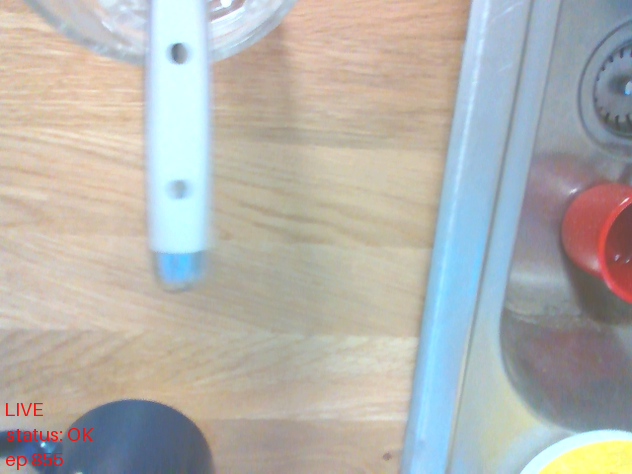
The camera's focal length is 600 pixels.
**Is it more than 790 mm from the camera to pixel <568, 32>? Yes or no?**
No

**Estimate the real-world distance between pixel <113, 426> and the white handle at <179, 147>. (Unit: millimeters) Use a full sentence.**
The white handle at <179, 147> lies at a distance from pixel <113, 426> of about 205 mm.

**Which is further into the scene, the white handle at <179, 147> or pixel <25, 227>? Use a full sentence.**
Comparing how far the white handle at <179, 147> and pixel <25, 227> are from the camera, the farther is pixel <25, 227>.

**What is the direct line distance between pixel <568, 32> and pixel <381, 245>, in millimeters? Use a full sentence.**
In the real scene, pixel <568, 32> and pixel <381, 245> are separated by 291 mm, point to point.

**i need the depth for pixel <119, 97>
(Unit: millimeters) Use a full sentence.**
The camera's distance to pixel <119, 97> comes out to 274 mm.

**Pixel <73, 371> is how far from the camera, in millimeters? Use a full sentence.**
The camera sees pixel <73, 371> at a depth of 307 mm.

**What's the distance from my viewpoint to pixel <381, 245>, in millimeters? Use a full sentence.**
The camera's distance to pixel <381, 245> comes out to 304 mm.

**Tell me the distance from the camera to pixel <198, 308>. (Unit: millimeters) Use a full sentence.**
From the viewpoint of this photo, pixel <198, 308> is 304 mm away.

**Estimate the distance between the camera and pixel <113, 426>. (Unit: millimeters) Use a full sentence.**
Along the camera's viewing axis, pixel <113, 426> is 294 mm out.

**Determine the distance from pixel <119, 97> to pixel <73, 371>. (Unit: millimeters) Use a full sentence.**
As the crow flies, pixel <119, 97> to pixel <73, 371> is 140 mm.

